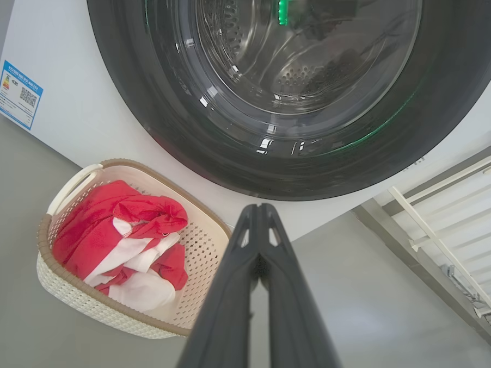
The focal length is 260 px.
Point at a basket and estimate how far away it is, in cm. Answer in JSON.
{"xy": [201, 245], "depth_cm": 56.8}
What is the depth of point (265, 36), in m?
0.375
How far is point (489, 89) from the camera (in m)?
0.345
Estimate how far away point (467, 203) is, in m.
1.589
